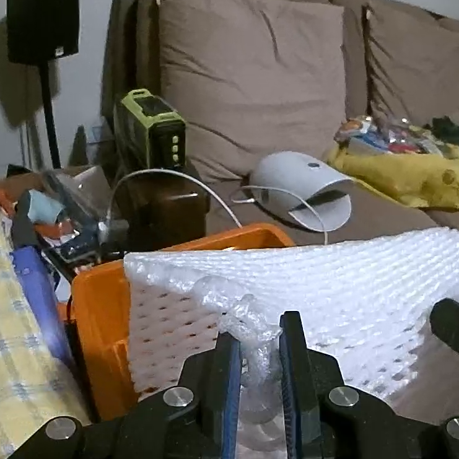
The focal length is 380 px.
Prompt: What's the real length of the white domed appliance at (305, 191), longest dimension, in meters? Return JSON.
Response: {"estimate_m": 0.215}

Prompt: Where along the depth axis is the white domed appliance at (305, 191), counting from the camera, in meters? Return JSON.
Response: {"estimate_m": 0.680}

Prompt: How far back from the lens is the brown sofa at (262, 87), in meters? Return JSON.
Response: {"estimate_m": 0.874}

